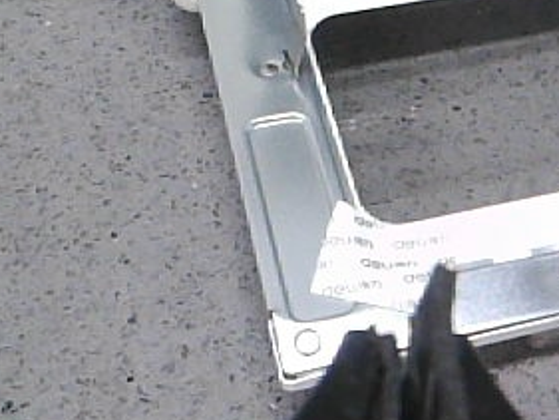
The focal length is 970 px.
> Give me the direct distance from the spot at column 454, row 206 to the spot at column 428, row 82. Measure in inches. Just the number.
2.3
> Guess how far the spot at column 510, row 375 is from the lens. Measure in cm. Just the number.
28.2
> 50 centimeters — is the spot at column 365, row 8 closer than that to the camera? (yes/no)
yes
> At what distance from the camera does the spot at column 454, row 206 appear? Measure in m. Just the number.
0.322
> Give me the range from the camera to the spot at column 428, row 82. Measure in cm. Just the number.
35.7
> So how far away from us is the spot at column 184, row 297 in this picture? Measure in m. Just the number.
0.309
